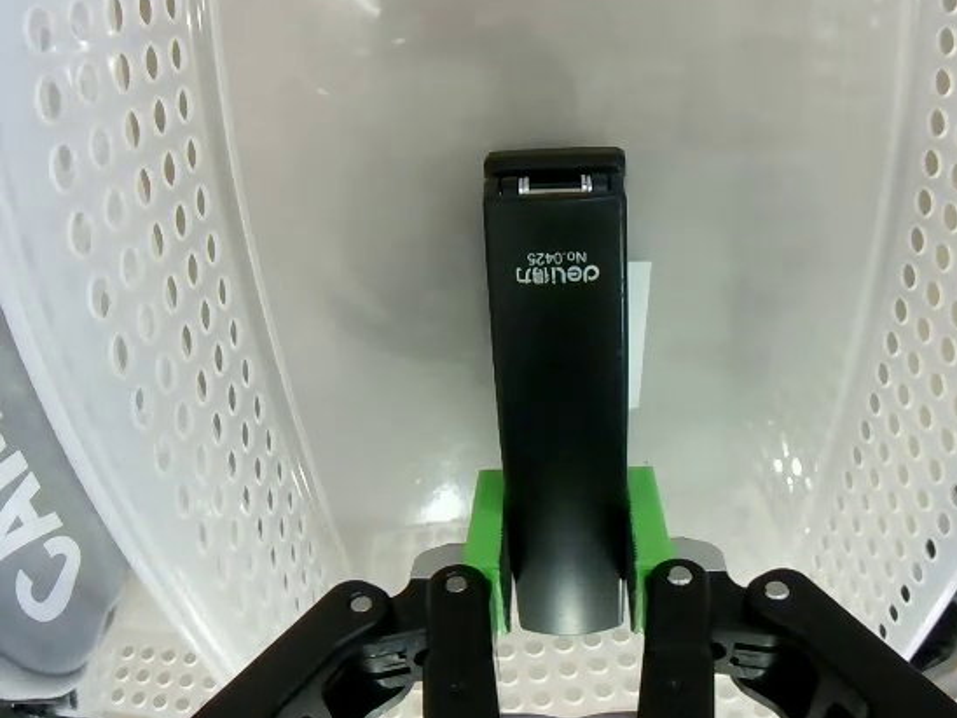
breadth of the stapler = 3 centimetres.
range to the stapler = 13 centimetres.
